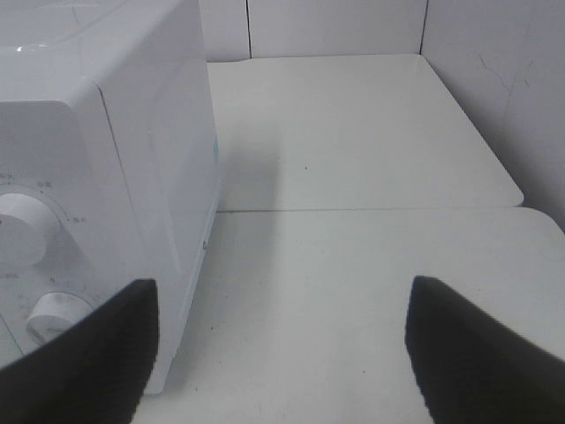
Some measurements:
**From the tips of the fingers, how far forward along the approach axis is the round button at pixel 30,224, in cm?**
11.1 cm

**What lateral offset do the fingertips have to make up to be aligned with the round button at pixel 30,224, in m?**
left by 0.128 m

